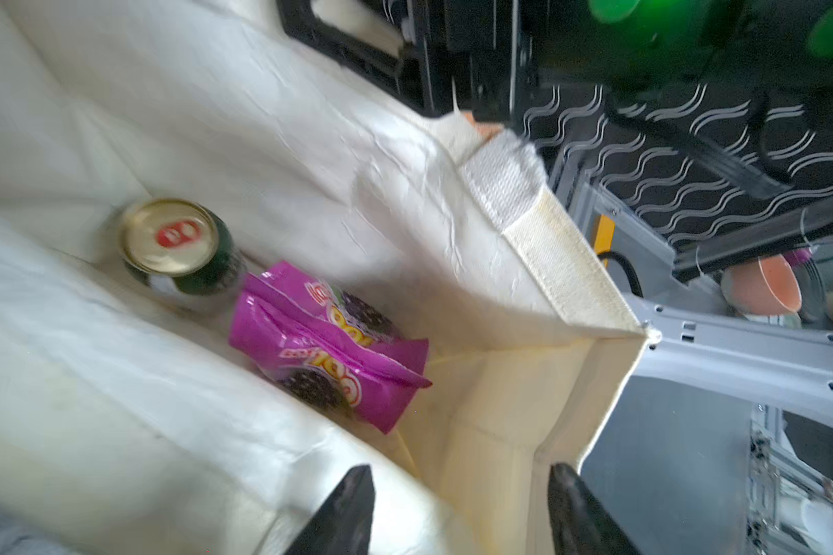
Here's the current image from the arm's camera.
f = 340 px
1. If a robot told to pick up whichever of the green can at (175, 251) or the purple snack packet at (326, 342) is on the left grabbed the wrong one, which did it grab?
the purple snack packet
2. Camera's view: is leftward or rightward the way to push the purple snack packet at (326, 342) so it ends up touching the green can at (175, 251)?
leftward
